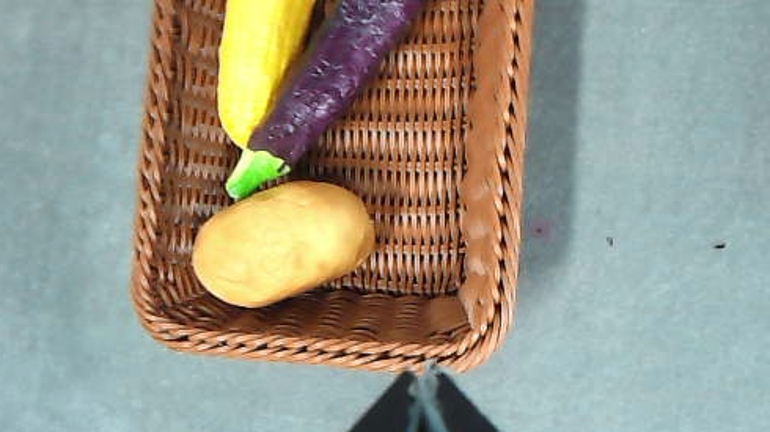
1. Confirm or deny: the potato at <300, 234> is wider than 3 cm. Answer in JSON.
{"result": true}
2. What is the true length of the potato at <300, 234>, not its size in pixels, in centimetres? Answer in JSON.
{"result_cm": 8.7}
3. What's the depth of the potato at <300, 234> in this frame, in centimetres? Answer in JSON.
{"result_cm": 33.5}
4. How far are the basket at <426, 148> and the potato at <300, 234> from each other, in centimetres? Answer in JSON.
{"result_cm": 9.1}
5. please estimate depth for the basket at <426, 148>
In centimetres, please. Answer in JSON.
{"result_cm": 38.5}
